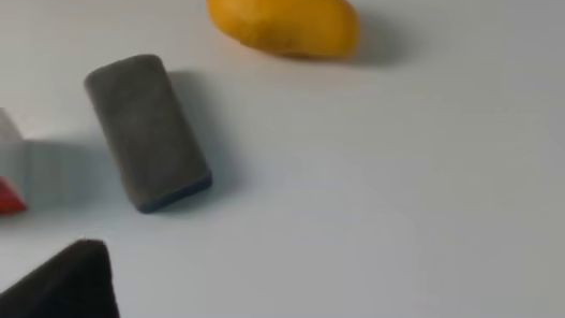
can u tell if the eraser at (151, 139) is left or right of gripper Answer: left
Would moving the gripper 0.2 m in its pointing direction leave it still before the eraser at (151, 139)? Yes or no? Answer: yes
